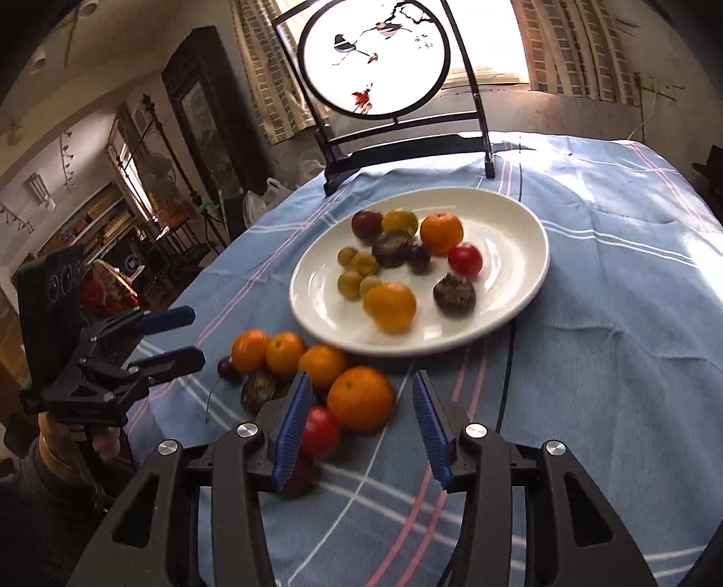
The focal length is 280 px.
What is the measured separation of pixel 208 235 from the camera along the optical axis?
222.9 centimetres

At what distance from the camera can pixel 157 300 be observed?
105.31 inches

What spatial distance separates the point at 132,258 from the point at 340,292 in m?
4.517

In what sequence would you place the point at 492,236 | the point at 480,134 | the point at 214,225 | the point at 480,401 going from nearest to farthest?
the point at 480,401
the point at 492,236
the point at 480,134
the point at 214,225

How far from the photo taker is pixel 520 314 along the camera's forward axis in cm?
19.7

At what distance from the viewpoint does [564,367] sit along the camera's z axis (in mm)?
150

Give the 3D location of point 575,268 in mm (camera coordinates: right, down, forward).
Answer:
(200, -37, 204)

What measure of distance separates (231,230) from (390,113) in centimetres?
160.1

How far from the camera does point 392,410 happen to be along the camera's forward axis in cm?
18.2

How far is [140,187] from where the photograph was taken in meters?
2.358

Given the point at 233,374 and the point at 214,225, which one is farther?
the point at 214,225

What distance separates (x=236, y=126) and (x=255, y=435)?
5.865ft

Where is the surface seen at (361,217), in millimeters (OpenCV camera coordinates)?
(-2, -107, 319)

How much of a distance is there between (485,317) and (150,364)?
233 millimetres

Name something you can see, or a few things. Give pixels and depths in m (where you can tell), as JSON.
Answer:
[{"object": "red tomato", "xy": [319, 431], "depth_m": 0.147}, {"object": "black cable", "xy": [510, 361]}, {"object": "black-framed round painted screen", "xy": [375, 57]}, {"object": "white plate", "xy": [520, 289]}]

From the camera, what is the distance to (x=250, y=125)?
133.6 centimetres

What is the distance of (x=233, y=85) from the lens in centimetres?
114.2

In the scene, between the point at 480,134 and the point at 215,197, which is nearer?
the point at 480,134
